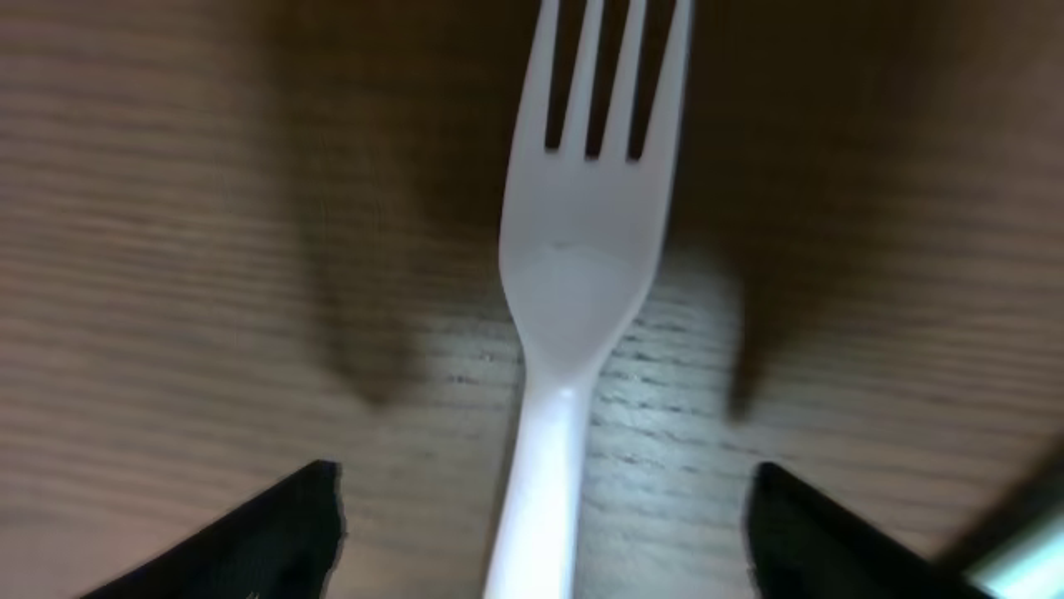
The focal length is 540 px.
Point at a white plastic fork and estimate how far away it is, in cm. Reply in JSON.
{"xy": [586, 205], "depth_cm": 8.5}
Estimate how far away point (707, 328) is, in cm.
9.7
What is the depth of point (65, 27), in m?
0.082
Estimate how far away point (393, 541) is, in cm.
12.9
